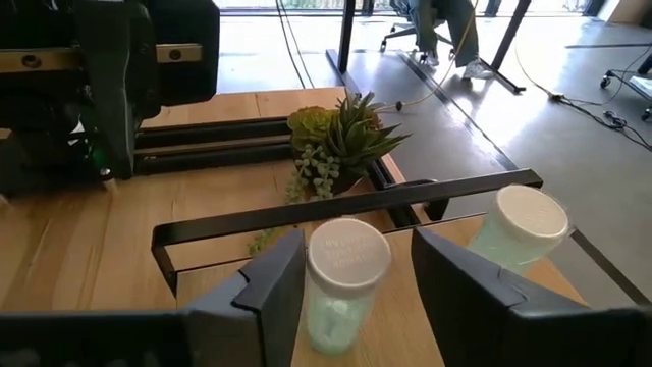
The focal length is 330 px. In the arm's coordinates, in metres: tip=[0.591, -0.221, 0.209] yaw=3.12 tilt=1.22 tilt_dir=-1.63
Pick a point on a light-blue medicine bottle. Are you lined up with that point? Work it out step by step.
Light-blue medicine bottle: pixel (344, 277)
Where the gripper would land if it went straight down: (365, 239)
Error right in the image ≈ -0.007 m
Error up in the image ≈ -0.015 m
Image right, in the arm's axes = (cos(yaw), sin(yaw)) = (cos(3.12), sin(3.12)) = (-1.000, 0.022)
Image up, in the arm's axes = (-sin(yaw), cos(yaw)) = (-0.022, -1.000)
Move = error right × image right + error up × image up = -0.007 × (-1.000, 0.022) + (-0.015) × (-0.022, -1.000) = (0.007, 0.015) m
Goal = tip + move = (0.591, -0.221) + (0.007, 0.015) = (0.598, -0.206) m
Length of the move = √(0.007² + 0.015²) = 0.017 m
Lined up (within 0.02 m)? 0.017 < 0.02, so yes
